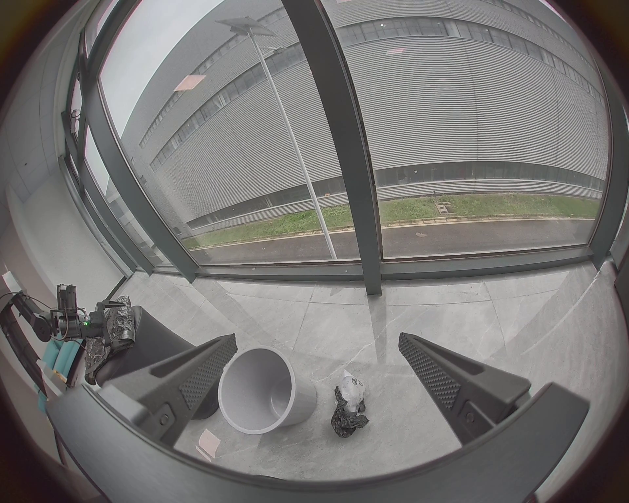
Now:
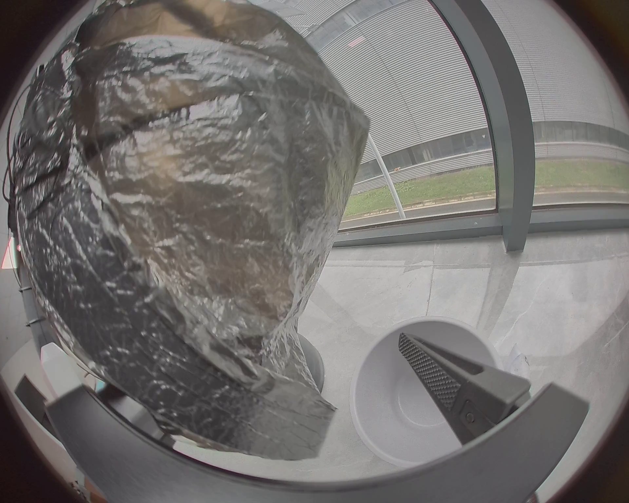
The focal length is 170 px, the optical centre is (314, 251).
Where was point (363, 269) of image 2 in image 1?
[260, 300]
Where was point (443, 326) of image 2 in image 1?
[272, 352]
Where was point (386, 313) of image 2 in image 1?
[270, 337]
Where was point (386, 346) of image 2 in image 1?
[244, 361]
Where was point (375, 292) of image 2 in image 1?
[265, 320]
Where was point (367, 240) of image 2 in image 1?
[267, 276]
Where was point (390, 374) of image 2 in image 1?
[257, 380]
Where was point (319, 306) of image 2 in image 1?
[225, 330]
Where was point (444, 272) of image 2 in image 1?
[315, 308]
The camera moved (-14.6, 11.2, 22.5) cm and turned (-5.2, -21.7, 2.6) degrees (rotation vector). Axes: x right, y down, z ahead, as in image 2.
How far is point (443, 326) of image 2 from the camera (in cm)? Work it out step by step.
In image 1: (272, 352)
Lens distortion: too large to triangulate
Depth by eye ≈ 22.1 cm
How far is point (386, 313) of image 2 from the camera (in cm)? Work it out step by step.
In image 1: (270, 337)
Lens distortion: too large to triangulate
Depth by eye ≈ 52.5 cm
